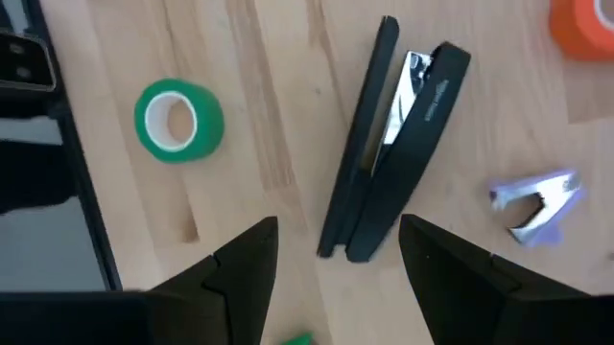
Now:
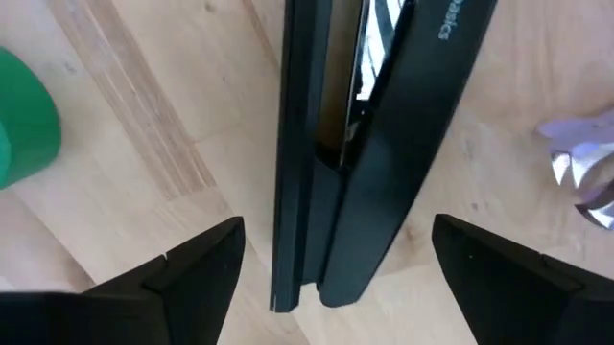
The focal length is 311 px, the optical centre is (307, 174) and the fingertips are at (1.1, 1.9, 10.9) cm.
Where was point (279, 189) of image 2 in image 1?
[335, 192]
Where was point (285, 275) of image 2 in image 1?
[329, 238]
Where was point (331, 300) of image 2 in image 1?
[352, 257]
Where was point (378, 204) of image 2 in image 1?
[384, 207]
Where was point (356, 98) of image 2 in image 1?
[383, 144]
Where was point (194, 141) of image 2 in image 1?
[291, 156]
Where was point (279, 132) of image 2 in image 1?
[341, 162]
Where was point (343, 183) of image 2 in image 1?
[367, 193]
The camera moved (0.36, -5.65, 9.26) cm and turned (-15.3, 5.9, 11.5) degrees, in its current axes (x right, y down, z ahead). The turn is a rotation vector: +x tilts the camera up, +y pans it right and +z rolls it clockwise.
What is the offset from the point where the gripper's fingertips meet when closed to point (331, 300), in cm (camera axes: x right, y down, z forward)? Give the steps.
Match in image 1: (352, 257)
Lens distortion: small
Without the rotation = (352, 257) rotated by (15.3, -5.9, -11.5) degrees = (326, 165)
Shift in y = 165 − 300 = -135 px
Pixels from centre = 165 − 174 = -9 px
Depth = (focal length × move down − pixels from centre × move ahead) ÷ shift = (311 × (-5.65) − (-9) × 9.26) ÷ (-135) = (-1757.15 − (-83.34)) ÷ (-135) = -1673.81 ÷ (-135) = 12.4 cm
Right of the camera = (x − centre x) × depth ÷ focal length = (331 − 307) × 12.4 ÷ 311 = 1.0 cm
Down from the camera = (y − centre y) × depth ÷ focal length = (300 − 174) × 12.4 ÷ 311 = 5.0 cm
From the fingertips = (right, down, depth) − fingertips = (1.0, 5.0, 12.4) − (1.1, 1.9, 10.9) = (-0.1, 3.1, 1.5) cm
Between the fingers? no
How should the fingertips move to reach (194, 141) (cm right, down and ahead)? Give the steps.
Match in image 1: (291, 156)
Lens distortion: small
Without the rotation = (291, 156) rotated by (15.3, -5.9, -11.5) degrees = (245, 76)
Shift in y = 76 − 141 = -65 px
Pixels from centre = 76 − 174 = -98 px
Depth = (focal length × move down − pixels from centre × move ahead) ÷ shift = (311 × (-5.65) − (-98) × 9.26) ÷ (-65) = (-1757.15 − (-907.48)) ÷ (-65) = -849.67 ÷ (-65) = 13.1 cm
Right of the camera = (x − centre x) × depth ÷ focal length = (194 − 307) × 13.1 ÷ 311 = -4.8 cm
Down from the camera = (y − centre y) × depth ÷ focal length = (141 − 174) × 13.1 ÷ 311 = -1.4 cm
From the fingertips = (right, down, depth) − fingertips = (-4.8, -1.4, 13.1) − (1.1, 1.9, 10.9) = (-5.9, -3.3, 2.2) cm
Between the fingers? no
